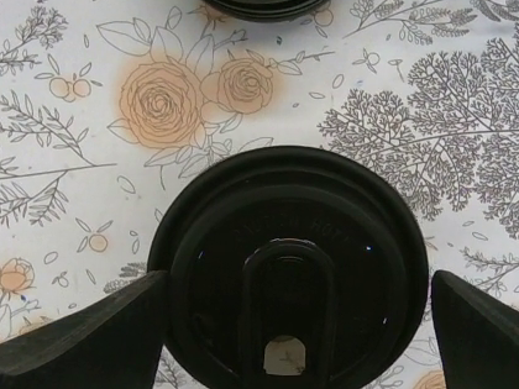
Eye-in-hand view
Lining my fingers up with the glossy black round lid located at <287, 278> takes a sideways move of 4 millimeters left.
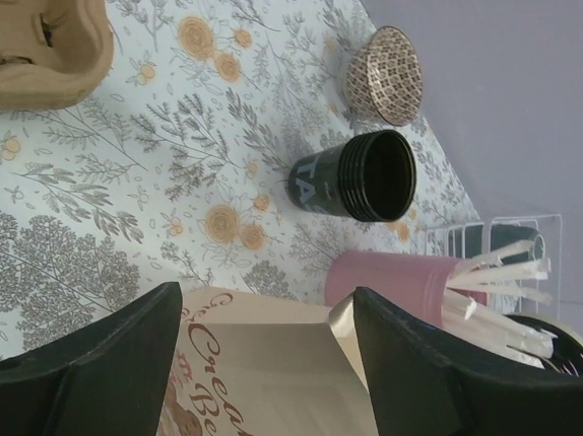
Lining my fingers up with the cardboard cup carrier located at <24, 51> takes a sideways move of 166 millimeters left.
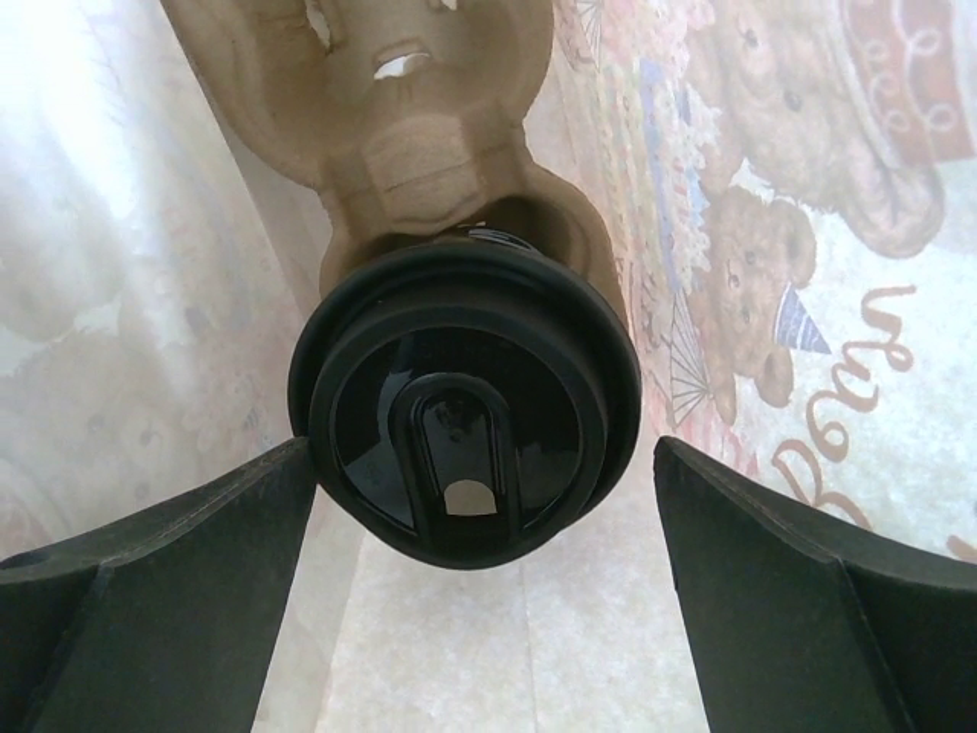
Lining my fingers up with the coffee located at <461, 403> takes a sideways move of 5 millimeters left.
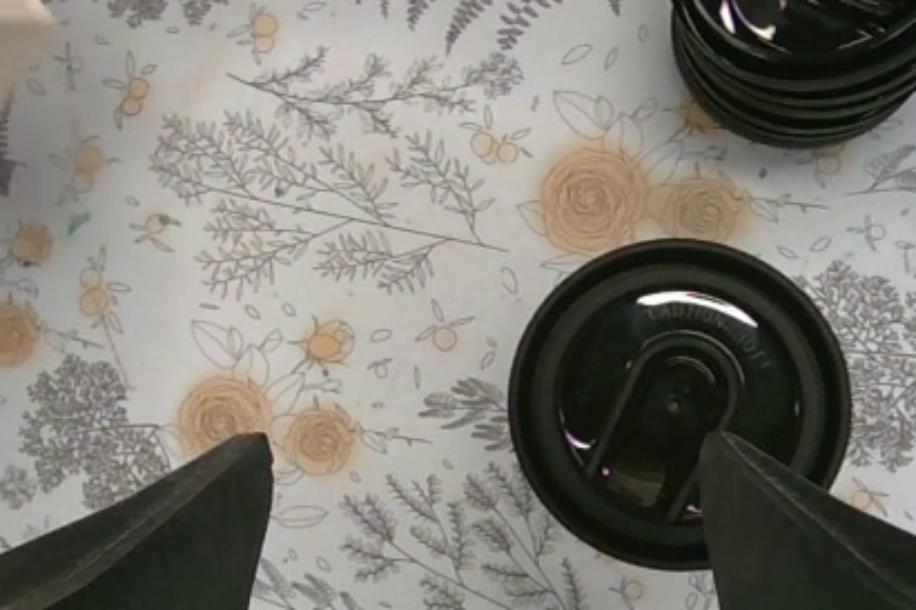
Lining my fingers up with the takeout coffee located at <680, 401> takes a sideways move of 50 millimeters right.
